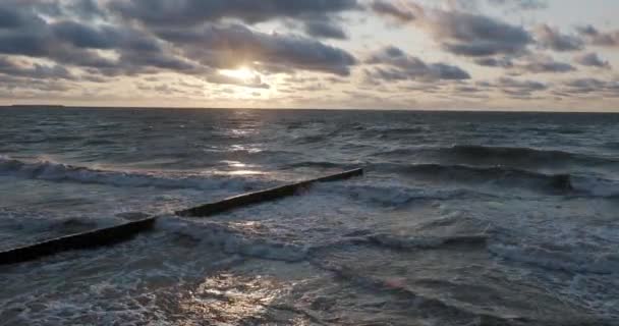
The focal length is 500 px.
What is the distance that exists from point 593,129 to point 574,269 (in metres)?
57.4

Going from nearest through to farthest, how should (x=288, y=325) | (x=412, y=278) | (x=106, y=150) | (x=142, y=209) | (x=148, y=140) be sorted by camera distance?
(x=288, y=325), (x=412, y=278), (x=142, y=209), (x=106, y=150), (x=148, y=140)

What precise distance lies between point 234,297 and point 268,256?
201 centimetres

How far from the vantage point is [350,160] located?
26.4 meters

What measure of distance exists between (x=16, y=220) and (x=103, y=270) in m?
4.83

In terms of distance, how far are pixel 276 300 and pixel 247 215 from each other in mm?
5447

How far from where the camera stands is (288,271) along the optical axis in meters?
7.96

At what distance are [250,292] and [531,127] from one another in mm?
61890

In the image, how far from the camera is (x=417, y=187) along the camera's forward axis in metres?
17.0

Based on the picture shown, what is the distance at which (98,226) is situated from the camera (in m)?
10.7

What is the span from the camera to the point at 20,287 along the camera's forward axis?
7.04 m

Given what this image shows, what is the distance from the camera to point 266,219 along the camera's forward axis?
457 inches

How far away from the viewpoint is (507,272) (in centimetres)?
806

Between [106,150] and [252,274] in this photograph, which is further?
[106,150]

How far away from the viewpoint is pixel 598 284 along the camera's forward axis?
24.8ft

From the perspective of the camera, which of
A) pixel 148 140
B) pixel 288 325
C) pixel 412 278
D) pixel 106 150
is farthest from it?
pixel 148 140

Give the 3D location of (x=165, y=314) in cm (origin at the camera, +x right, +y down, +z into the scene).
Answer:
(-180, 189, 623)

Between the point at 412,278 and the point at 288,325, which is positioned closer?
the point at 288,325

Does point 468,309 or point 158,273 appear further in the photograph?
point 158,273

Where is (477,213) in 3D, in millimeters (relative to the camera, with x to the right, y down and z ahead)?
(4350, 1301, 12906)

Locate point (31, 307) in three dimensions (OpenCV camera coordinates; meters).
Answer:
(-3.55, 1.84, 6.37)

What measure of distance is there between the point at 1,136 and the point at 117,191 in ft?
117

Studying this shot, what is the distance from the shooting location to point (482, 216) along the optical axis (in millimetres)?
12469
